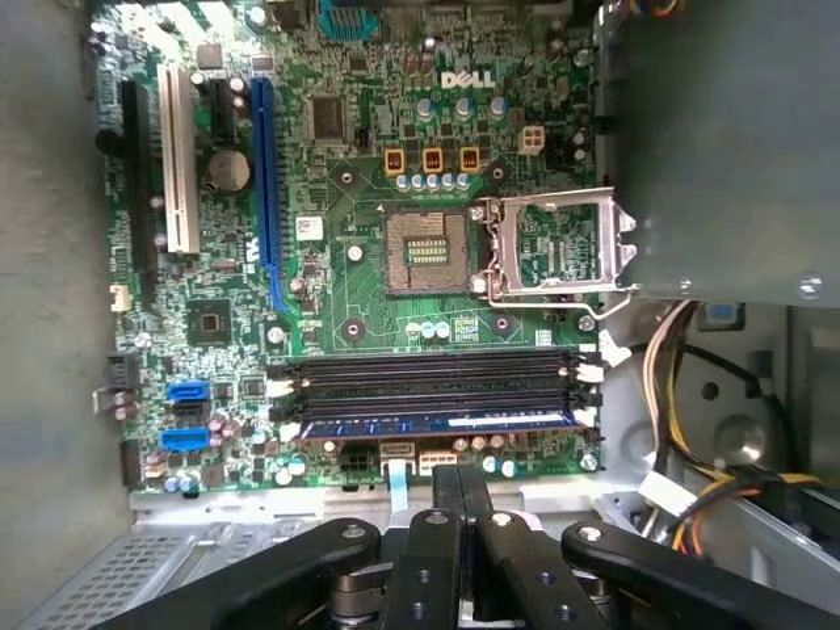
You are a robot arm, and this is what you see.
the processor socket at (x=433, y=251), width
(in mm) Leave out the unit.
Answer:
41
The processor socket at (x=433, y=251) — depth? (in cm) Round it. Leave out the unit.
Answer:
26
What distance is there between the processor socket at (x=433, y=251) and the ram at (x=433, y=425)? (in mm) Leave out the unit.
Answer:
85
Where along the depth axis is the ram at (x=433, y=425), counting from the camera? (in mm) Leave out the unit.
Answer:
245
